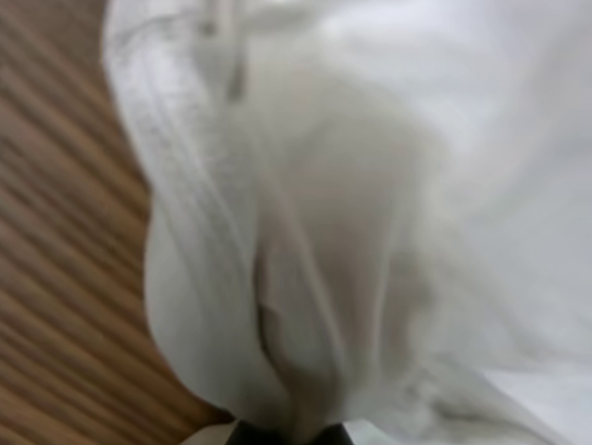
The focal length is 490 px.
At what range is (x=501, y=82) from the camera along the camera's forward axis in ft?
0.44

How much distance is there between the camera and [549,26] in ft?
0.43

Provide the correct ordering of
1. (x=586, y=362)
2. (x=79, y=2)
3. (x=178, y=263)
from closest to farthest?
(x=79, y=2) → (x=178, y=263) → (x=586, y=362)

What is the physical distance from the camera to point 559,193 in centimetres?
15.0

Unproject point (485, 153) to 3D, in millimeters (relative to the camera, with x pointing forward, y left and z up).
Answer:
(139, -54, 20)

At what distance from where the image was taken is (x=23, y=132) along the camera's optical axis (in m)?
0.12

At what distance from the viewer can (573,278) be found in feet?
0.53

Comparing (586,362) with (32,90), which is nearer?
(32,90)

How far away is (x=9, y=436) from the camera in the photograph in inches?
5.49

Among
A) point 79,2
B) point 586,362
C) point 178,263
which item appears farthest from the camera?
point 586,362

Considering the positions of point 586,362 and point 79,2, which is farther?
point 586,362

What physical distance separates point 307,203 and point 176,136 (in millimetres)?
40

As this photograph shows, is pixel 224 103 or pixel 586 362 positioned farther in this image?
pixel 586 362

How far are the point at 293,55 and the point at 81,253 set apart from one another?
7.5cm

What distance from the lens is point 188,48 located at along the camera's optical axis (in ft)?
0.37

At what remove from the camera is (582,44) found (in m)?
0.14

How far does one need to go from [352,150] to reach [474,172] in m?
0.04

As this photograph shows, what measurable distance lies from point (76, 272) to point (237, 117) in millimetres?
59

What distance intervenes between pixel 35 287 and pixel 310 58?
0.09 m

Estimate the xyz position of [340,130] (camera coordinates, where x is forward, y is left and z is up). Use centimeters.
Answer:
(13.1, -1.2, 2.5)

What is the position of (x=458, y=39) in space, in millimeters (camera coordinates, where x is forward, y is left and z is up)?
(125, -42, 47)

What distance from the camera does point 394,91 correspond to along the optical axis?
0.420 feet

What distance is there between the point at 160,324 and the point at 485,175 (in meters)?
0.10
